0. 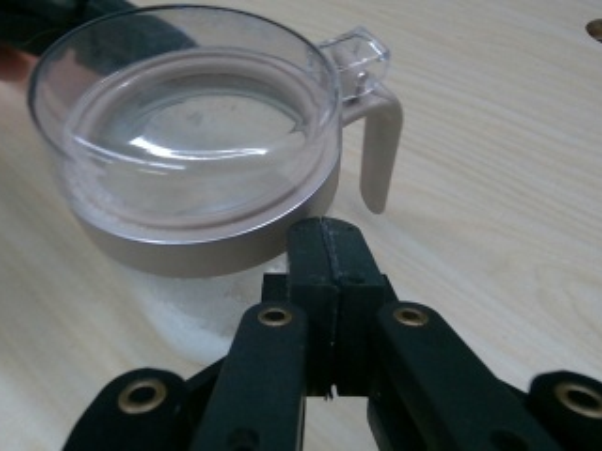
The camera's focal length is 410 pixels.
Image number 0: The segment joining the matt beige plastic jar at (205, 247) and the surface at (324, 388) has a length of 1.6 inches.
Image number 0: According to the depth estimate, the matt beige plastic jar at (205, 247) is 3.7 inches from the camera.
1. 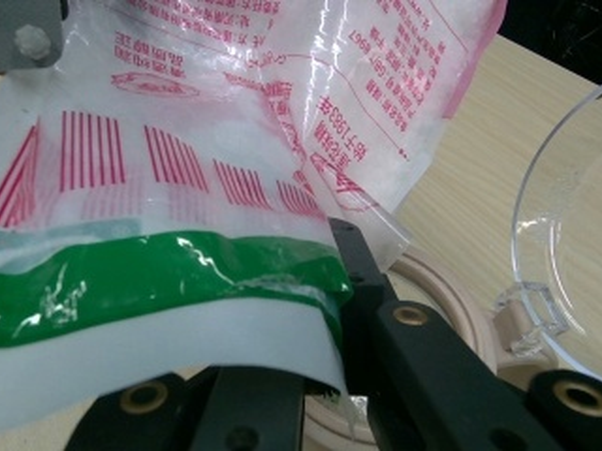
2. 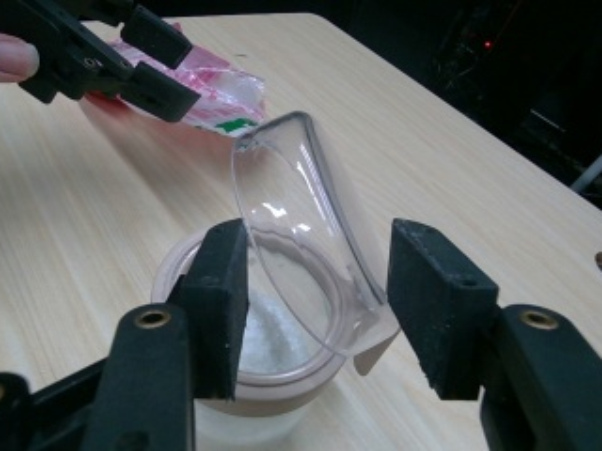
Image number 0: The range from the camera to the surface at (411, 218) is 8.3 inches.
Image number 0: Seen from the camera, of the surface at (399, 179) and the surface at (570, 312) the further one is the surface at (399, 179).
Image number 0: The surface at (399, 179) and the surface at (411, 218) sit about 1.1 inches from each other.
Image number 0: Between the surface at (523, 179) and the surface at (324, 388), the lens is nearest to the surface at (324, 388).
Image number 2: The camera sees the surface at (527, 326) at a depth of 2.7 inches.
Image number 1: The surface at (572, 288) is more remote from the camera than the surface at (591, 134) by 5.6 inches.
